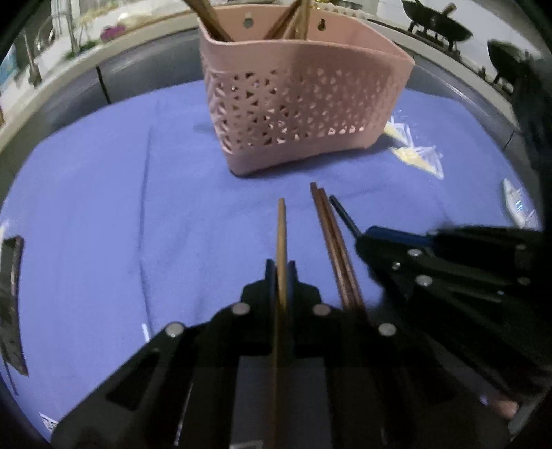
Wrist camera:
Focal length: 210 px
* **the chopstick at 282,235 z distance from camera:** 5 in
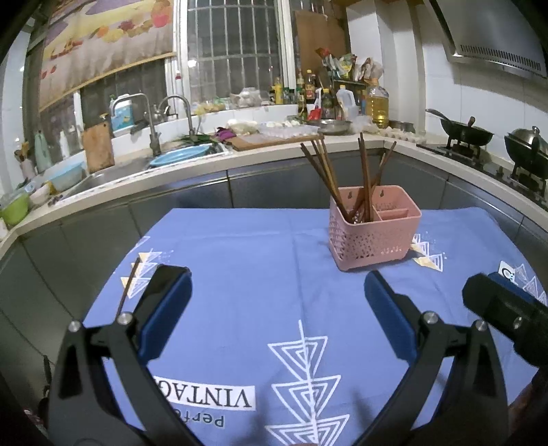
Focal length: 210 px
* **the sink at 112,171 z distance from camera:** 32 in
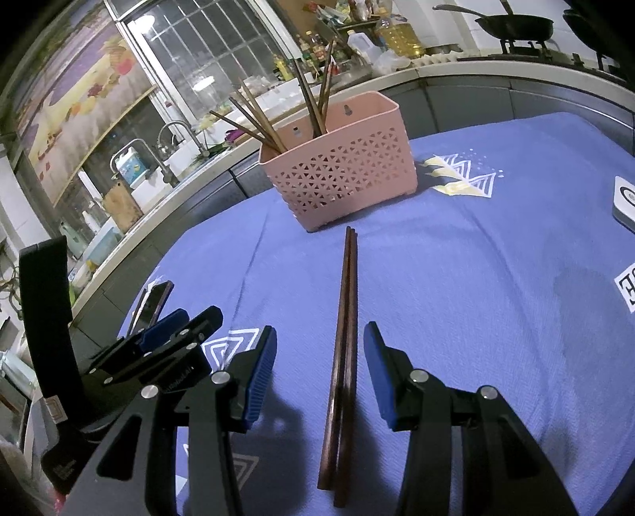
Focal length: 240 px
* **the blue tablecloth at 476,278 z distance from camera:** 6 in
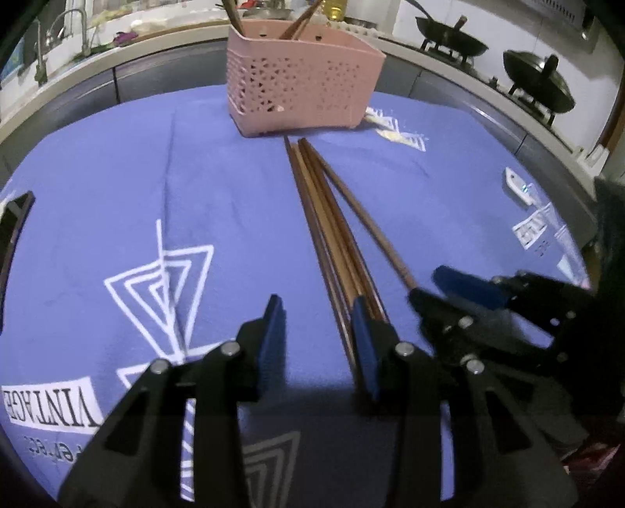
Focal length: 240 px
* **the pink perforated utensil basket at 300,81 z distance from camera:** 7 in
